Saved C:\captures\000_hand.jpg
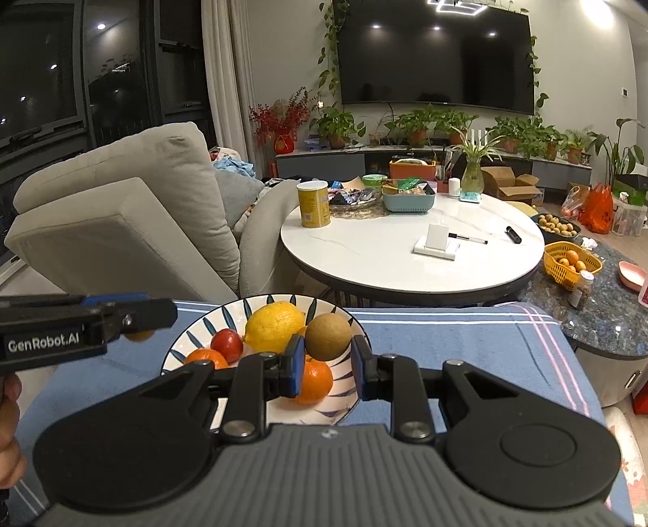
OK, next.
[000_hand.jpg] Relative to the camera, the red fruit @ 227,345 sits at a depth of 0.25 m.
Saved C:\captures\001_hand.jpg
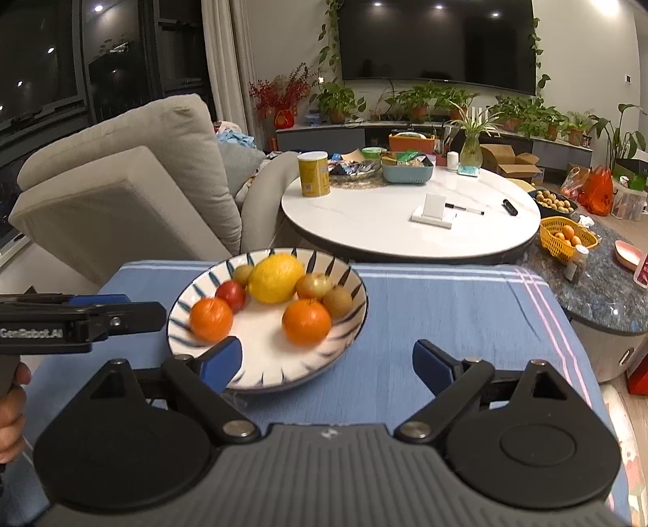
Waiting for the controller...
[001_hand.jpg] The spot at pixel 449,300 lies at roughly 0.28 m from the camera.
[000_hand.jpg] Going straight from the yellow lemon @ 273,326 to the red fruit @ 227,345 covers 0.05 m.
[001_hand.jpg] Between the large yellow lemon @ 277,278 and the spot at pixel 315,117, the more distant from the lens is the spot at pixel 315,117.
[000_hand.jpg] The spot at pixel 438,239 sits 0.64 m from the camera.
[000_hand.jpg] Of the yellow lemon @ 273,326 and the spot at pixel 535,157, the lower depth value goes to the yellow lemon @ 273,326.
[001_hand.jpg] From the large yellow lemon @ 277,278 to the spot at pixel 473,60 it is 2.50 m.
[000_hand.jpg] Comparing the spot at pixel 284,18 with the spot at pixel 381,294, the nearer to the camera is the spot at pixel 381,294.
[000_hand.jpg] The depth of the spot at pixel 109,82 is 1.07 m.
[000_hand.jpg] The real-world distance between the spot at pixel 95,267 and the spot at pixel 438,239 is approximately 0.72 m.
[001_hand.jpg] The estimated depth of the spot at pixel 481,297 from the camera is 0.28 m.
